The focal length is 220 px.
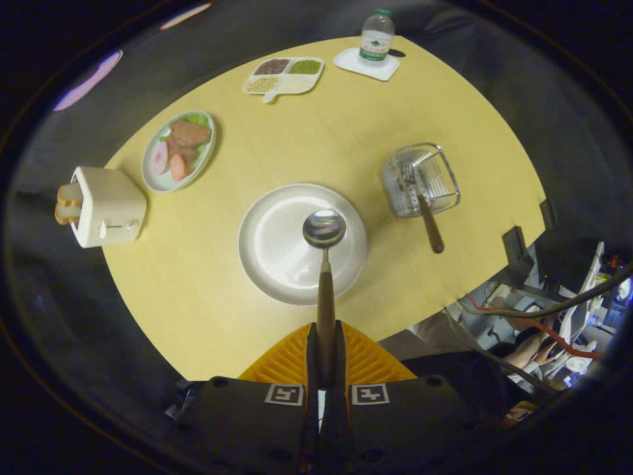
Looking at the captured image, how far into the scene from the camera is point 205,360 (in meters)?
0.393

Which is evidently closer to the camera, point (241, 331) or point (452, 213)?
point (452, 213)

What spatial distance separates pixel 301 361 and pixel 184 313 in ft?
1.410

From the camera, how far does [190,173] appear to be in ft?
1.134

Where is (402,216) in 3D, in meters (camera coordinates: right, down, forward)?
(0.135, -0.040, 0.320)

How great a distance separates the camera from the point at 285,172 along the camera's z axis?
0.357m

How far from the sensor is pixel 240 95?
1.164 feet

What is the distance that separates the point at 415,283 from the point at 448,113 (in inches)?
16.42

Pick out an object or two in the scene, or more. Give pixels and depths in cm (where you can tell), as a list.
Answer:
- white plate [273, 264]: 35.7 cm
- toaster [105, 206]
- wire cutlery holder [421, 179]
- water bottle [376, 38]
- yellow table [312, 145]: 35.3 cm
- spoon [324, 264]

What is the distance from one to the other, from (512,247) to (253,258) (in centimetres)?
50.6

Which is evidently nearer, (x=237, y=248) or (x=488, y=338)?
(x=237, y=248)

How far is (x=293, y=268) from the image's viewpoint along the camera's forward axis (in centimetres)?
35.6

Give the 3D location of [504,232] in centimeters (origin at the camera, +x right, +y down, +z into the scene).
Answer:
(38.1, -1.7, 31.9)

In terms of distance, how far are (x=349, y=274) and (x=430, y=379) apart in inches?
10.71

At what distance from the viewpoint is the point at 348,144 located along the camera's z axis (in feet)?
1.141

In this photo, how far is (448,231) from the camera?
1.082 ft

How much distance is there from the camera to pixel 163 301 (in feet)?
1.279

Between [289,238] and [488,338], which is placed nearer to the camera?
[289,238]
